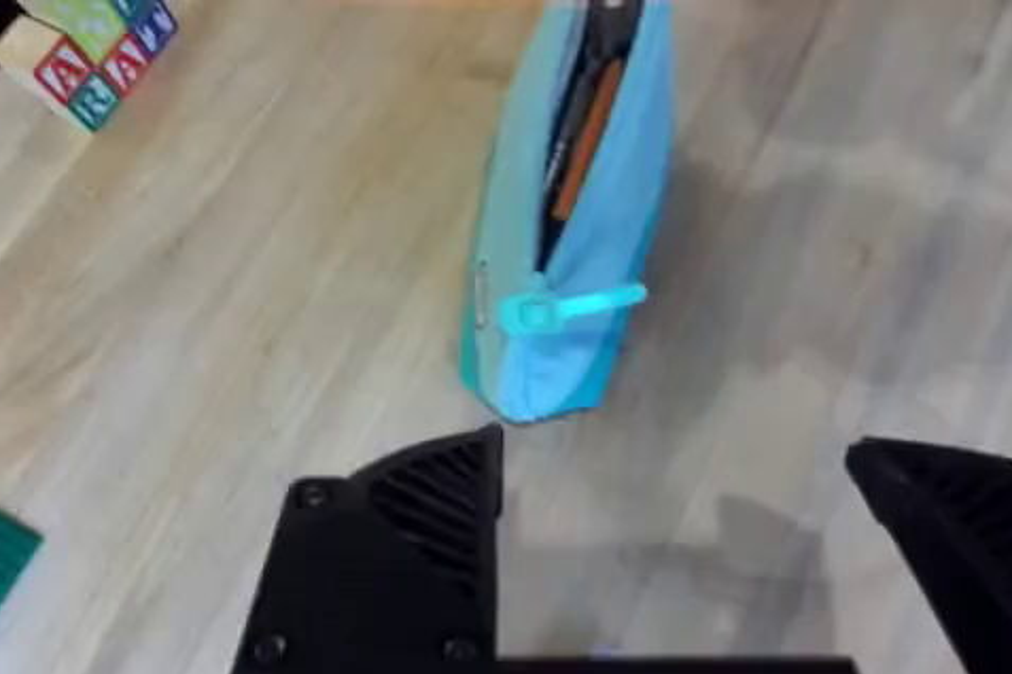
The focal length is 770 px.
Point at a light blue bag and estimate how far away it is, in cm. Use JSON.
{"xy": [544, 325], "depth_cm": 31.5}
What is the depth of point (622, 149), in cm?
35.5
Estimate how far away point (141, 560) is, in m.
0.40
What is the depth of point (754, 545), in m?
0.38
